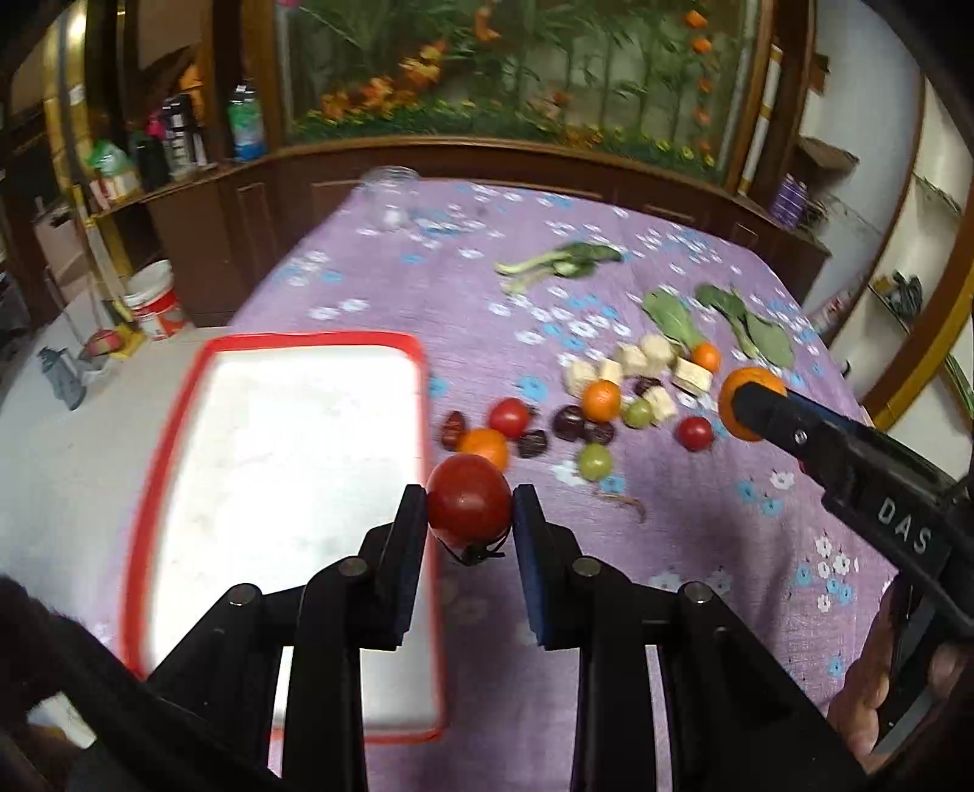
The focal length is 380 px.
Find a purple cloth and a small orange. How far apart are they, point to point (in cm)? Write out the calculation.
Purple cloth: pixel (735, 518), depth ≈ 24.3 cm
Small orange: pixel (488, 443), depth ≈ 24.9 cm
Gap in the image plane ≈ 22.1 cm
Depth gap = 24.9 − 24.3 = 0.6 cm
Straight-line distance = √(gap in the image plane² + depth gap²) = √(22.1² + 0.6²) = 22.1 cm
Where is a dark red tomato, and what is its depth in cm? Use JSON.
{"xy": [468, 496], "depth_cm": 11.7}
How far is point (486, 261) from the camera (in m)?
0.459
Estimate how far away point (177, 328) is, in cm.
144.2
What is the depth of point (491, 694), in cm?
16.8
